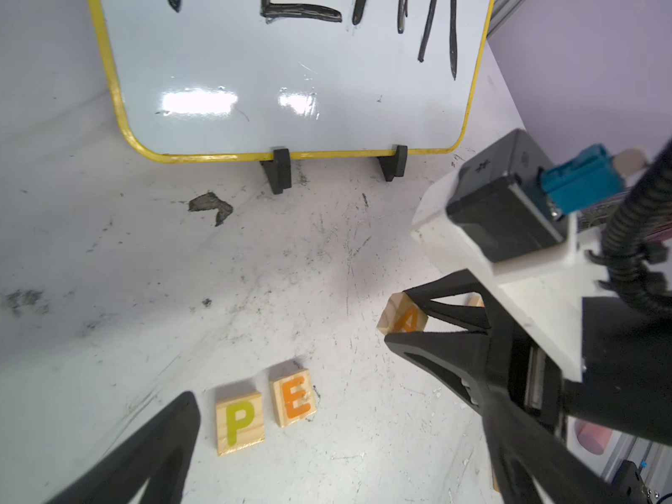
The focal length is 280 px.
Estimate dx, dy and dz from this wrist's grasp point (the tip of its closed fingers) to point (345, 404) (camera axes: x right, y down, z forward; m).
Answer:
(0.005, 0.073, 0.147)

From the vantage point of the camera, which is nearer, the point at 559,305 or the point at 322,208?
the point at 559,305

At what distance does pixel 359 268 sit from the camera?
28.4 cm

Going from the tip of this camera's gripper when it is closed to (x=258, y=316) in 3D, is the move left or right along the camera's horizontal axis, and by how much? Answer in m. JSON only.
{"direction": "left", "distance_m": 0.066}

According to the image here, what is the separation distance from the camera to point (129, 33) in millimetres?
175

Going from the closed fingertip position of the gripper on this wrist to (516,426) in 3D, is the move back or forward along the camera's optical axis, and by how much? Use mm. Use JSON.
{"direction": "back", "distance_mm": 18}

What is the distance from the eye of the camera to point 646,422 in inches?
4.32

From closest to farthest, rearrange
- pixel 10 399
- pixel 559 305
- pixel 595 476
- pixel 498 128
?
pixel 595 476 < pixel 559 305 < pixel 10 399 < pixel 498 128

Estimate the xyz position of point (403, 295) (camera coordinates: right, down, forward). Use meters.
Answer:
(0.050, 0.030, 0.208)

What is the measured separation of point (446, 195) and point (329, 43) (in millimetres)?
195

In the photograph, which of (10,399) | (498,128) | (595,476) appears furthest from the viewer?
(498,128)

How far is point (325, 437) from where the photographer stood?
22.9 cm

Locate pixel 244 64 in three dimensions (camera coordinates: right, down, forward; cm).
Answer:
(-6.7, -13.0, 21.0)

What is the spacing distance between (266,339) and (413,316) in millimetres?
116

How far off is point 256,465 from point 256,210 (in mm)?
183

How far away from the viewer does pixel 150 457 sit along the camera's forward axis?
0.074 meters

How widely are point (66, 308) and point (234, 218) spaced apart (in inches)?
4.67

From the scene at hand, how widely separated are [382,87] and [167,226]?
0.730 feet

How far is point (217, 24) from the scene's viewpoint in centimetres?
19.3

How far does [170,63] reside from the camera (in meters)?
0.190

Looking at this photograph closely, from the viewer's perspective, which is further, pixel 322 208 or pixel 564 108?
pixel 564 108

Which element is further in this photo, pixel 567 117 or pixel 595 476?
pixel 567 117

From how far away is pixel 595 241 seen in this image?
0.097 meters

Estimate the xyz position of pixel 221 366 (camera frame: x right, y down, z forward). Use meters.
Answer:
(-0.083, 0.079, 0.211)

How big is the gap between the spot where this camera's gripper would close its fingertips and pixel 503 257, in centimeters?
7.5

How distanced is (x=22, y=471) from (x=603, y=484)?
0.254 meters

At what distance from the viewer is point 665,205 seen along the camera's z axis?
7.6 centimetres
